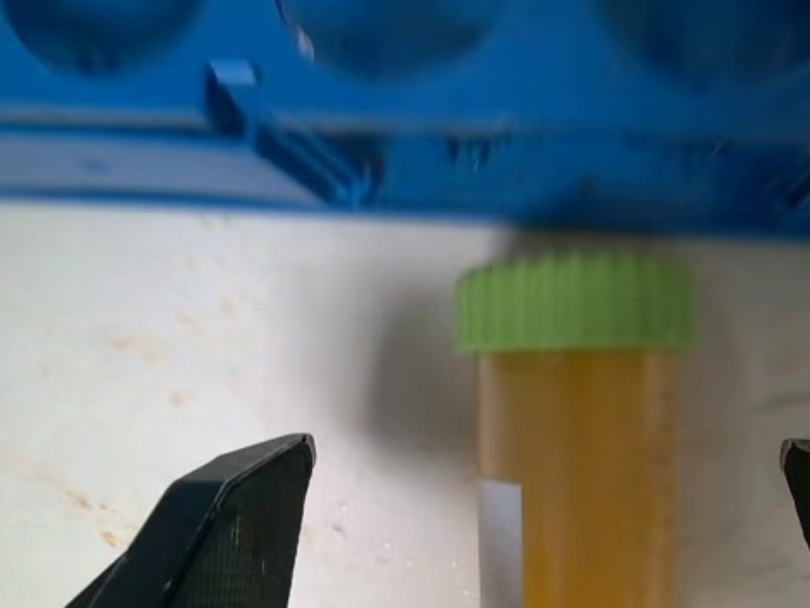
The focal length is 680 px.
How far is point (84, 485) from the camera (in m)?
0.138
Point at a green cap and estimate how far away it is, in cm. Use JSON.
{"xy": [567, 301], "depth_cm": 9.4}
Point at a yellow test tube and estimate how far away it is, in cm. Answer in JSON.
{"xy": [574, 337], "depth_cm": 9.4}
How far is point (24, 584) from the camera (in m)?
0.141
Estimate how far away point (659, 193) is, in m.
0.102
